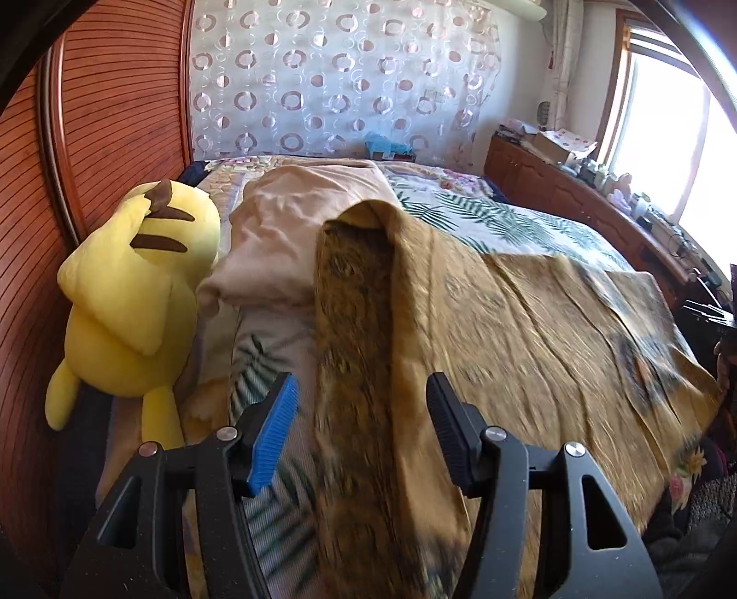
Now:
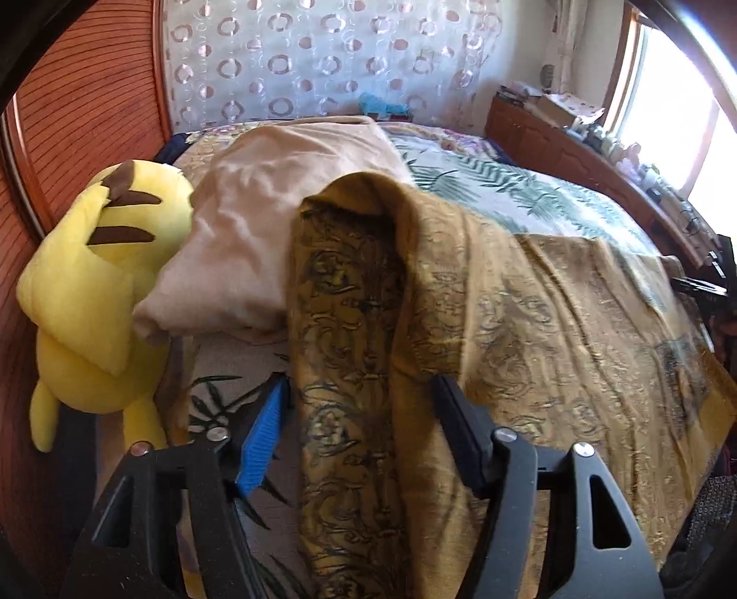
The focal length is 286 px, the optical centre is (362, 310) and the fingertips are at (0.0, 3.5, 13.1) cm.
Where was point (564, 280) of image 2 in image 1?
[521, 285]
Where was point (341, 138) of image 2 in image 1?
[349, 179]
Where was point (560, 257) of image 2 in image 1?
[521, 269]
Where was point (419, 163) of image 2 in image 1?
[412, 200]
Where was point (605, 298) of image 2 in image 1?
[561, 300]
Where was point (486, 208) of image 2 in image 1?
[462, 234]
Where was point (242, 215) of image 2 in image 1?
[280, 229]
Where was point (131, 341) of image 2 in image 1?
[164, 331]
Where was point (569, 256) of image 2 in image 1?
[529, 269]
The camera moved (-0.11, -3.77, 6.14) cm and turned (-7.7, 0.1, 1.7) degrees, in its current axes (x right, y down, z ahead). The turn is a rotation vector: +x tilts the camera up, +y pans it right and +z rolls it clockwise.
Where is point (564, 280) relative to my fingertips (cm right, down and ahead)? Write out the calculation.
In image 1: (521, 285)
Lens distortion: too large to triangulate
Depth by eye ≈ 16.7 cm
Right of the camera ≈ 14.6 cm
Down from the camera ≈ -2.2 cm
From the fingertips = (right, down, depth) - fingertips = (14.6, -2.2, 16.7) - (0.0, 3.5, 13.1) = (14.6, -5.7, 3.6) cm
Between the fingers? no
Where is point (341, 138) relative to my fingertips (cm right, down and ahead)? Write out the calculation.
In image 1: (349, 179)
Lens distortion: too large to triangulate
Depth by eye ≈ 19.5 cm
Right of the camera ≈ -1.7 cm
Down from the camera ≈ -13.6 cm
From the fingertips = (right, down, depth) - fingertips = (-1.7, -13.6, 19.5) - (0.0, 3.5, 13.1) = (-1.7, -17.1, 6.4) cm
Between the fingers? no
